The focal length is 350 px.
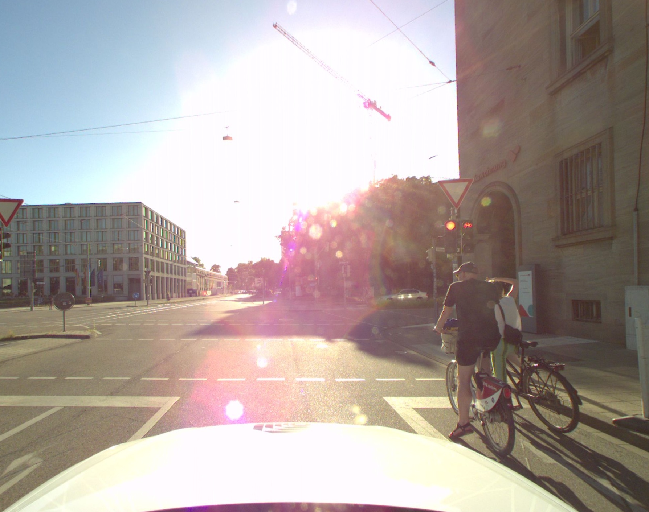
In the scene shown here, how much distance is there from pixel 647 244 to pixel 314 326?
10.5 m

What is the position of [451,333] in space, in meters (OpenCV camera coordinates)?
(1.38, 0.88, 4.11)

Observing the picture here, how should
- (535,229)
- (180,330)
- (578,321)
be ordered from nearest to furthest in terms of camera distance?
1. (578,321)
2. (535,229)
3. (180,330)

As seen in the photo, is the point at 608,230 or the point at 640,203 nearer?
the point at 640,203

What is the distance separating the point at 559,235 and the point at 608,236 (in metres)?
1.39

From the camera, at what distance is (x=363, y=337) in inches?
466

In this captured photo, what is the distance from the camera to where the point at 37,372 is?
5.99m

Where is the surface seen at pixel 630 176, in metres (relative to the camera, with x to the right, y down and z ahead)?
(6.33, -1.59, 8.61)

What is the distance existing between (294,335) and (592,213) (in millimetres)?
8689

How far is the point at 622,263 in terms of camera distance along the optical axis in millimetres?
8677

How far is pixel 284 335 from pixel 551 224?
8.44 meters

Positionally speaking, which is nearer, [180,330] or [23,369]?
[23,369]

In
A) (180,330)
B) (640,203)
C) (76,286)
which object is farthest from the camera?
(76,286)

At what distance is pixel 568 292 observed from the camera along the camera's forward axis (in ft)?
33.0

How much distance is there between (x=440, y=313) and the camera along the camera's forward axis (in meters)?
4.27

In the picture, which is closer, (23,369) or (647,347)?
(647,347)

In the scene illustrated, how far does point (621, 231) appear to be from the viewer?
28.6 ft

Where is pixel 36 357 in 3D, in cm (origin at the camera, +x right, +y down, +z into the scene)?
(-680, 234, 724)

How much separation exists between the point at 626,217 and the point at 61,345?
14.3 metres

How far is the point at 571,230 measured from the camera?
10.2 metres

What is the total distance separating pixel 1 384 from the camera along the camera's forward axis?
516 cm

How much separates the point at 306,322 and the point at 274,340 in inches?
238

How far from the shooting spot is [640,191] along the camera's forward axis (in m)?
8.36
